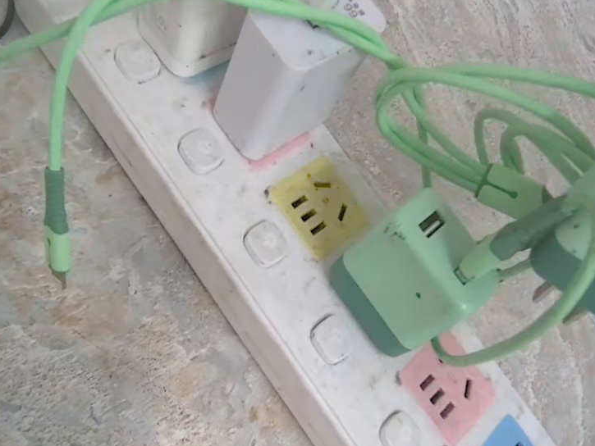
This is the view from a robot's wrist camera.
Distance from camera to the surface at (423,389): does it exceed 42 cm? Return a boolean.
False
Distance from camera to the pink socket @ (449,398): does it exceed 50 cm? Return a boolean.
False
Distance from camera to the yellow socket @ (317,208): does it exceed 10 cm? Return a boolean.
True
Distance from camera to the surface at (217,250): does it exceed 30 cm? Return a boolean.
False
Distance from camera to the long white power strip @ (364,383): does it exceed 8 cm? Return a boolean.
True
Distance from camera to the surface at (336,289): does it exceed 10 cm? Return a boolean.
True
